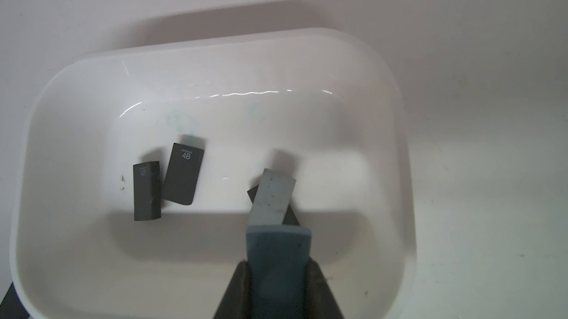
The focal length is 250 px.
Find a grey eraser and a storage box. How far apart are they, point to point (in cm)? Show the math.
Grey eraser: at (274, 197), depth ≈ 18.0 cm
Storage box: at (33, 130), depth ≈ 17.1 cm
Difference in the image plane ≈ 17.4 cm
Depth difference = 18.0 - 17.1 = 0.9 cm
Total distance = sqrt(difference in the image plane^2 + depth difference^2) = sqrt(17.4^2 + 0.9^2) = 17.4 cm
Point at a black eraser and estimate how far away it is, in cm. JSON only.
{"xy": [10, 315], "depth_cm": 21.6}
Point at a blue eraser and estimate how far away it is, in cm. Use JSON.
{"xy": [277, 243], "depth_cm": 8.9}
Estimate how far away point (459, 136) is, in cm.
18.7
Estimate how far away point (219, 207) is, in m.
0.20
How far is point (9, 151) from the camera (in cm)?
24.9
